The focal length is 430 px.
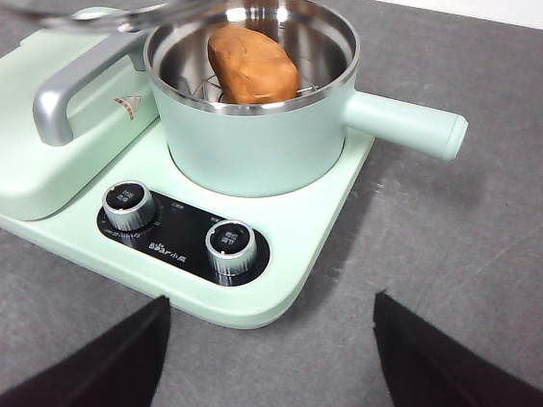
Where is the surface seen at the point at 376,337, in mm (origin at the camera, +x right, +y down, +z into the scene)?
(28, 36, 117)

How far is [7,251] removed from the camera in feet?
1.23

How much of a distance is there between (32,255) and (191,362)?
0.17m

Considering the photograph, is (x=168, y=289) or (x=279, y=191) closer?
(x=168, y=289)

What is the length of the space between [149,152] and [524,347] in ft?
1.07

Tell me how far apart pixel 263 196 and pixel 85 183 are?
0.14m

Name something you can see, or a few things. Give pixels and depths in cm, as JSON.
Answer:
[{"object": "steamer", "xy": [253, 109], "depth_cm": 27.5}, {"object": "potato", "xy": [253, 64], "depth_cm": 31.3}]

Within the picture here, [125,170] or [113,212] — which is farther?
[125,170]

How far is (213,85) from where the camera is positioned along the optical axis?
1.237 ft

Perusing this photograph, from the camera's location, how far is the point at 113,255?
30.3cm

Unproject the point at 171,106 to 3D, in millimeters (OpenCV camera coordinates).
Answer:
(-69, -67, 299)

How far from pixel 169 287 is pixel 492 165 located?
33.6 cm

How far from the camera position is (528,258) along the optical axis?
0.36m

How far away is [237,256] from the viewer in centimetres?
27.9

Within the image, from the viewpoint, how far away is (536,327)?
321mm

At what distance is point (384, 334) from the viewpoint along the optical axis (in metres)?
0.11

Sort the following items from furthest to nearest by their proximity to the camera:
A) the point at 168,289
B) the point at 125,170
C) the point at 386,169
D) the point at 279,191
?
the point at 386,169 > the point at 125,170 > the point at 279,191 > the point at 168,289

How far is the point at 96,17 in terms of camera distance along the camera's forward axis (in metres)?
0.28
